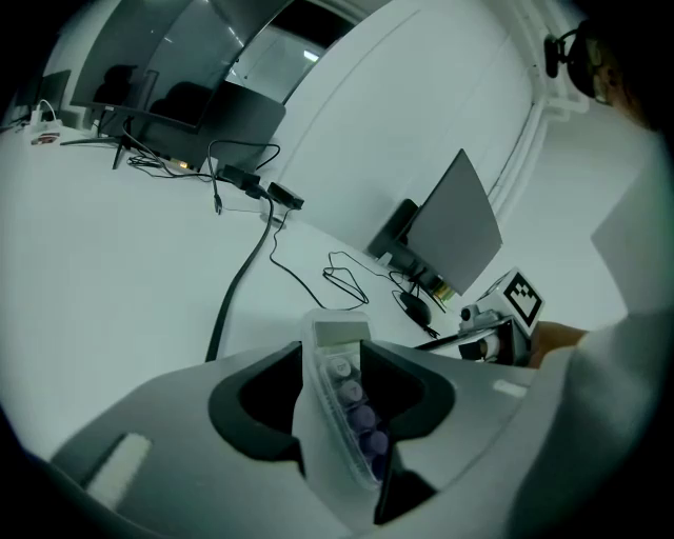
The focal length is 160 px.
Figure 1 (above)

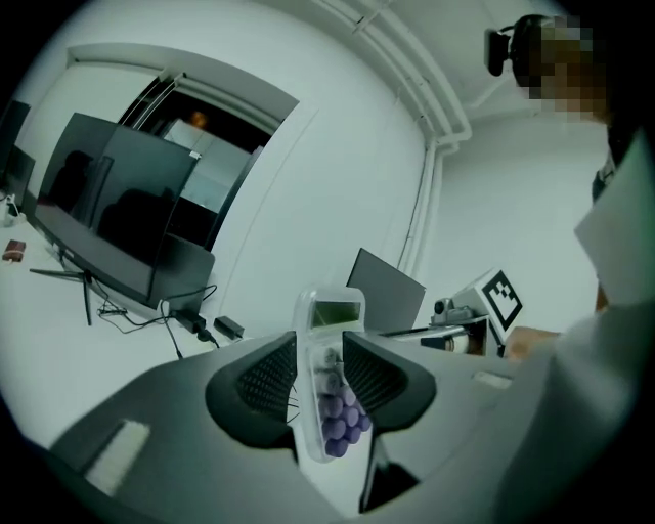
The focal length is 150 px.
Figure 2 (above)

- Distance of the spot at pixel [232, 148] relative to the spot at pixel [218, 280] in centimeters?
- 69.3cm
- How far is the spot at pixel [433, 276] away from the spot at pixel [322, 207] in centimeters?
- 102.6cm
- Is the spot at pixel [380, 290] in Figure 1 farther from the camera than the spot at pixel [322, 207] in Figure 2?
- no
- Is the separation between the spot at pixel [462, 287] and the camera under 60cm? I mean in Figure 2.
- no
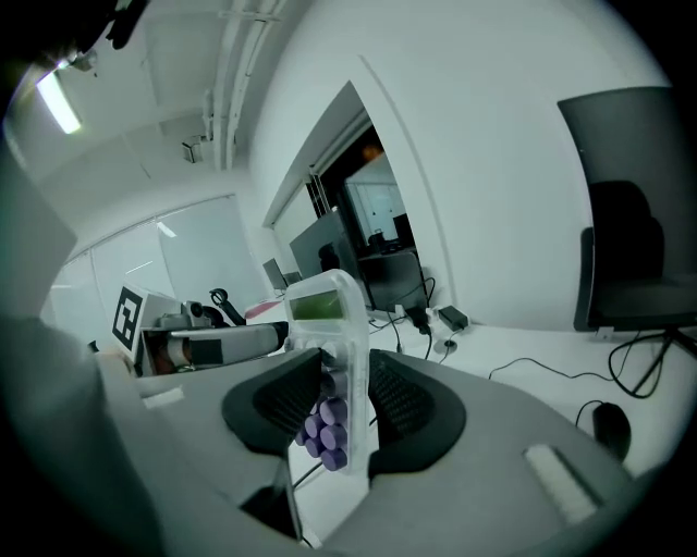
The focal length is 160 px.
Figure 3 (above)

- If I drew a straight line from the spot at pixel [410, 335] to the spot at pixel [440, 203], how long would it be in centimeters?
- 43.0cm
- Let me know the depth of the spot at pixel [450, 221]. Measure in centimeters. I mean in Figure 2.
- 109.9cm
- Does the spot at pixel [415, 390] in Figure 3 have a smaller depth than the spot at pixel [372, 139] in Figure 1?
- yes
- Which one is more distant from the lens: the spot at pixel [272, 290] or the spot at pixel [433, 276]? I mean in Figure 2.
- the spot at pixel [433, 276]
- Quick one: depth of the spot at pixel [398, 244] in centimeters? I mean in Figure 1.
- 46.7cm
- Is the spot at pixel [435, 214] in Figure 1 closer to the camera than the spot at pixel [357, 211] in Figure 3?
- yes
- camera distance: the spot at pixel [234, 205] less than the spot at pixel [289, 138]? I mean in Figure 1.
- yes
